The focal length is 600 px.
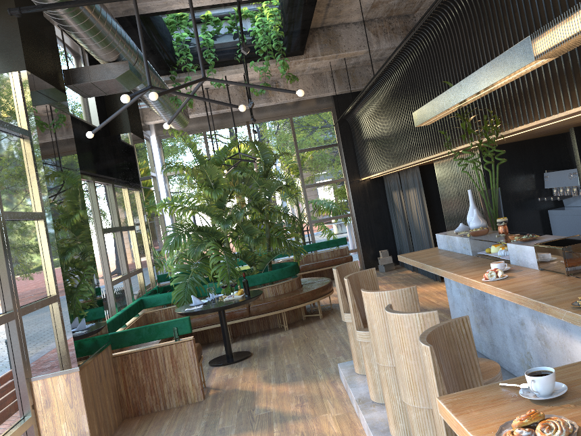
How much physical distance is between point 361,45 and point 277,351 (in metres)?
4.87

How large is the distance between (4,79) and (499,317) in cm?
448

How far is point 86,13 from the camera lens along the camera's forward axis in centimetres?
488

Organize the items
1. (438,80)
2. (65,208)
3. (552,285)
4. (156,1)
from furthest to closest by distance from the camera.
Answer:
1. (438,80)
2. (156,1)
3. (65,208)
4. (552,285)

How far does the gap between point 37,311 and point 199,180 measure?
488 centimetres

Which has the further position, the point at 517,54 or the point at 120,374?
the point at 120,374

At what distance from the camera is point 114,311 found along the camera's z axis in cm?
818

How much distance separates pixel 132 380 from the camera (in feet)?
20.5

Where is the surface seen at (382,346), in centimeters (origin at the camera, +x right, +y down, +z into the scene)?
(59, 82, 385)

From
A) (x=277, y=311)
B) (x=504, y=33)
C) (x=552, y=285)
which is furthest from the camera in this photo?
(x=277, y=311)

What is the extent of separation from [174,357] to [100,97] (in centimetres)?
442

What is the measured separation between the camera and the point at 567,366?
77.5 inches

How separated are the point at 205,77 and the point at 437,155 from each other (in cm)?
357

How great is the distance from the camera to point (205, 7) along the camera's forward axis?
6527 mm

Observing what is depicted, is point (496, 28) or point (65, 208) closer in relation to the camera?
point (496, 28)

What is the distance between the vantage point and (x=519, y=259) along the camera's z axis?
403 centimetres

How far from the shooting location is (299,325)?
9018 mm

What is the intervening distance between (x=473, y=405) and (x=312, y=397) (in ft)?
12.9

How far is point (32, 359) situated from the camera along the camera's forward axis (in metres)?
5.23

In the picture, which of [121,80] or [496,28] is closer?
[496,28]

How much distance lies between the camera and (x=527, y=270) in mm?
3834

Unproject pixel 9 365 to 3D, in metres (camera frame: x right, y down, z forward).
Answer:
(-2.18, 1.14, 5.05)

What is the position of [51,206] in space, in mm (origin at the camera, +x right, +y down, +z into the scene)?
(-1973, -104, 5238)
